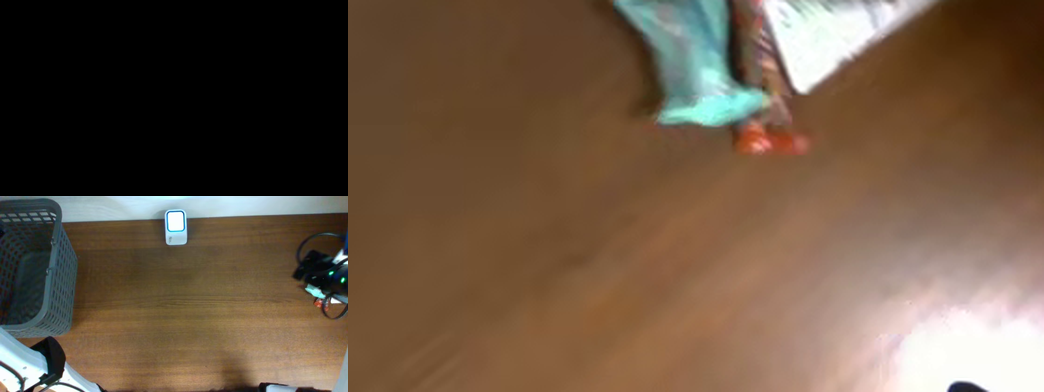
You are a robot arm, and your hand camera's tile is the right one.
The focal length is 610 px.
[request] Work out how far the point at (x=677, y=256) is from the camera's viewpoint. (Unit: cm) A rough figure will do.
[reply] About 46 centimeters
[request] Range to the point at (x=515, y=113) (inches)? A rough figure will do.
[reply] About 18 inches
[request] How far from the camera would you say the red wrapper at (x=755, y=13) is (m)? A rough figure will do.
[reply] About 0.46 meters
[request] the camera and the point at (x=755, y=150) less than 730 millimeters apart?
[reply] Yes
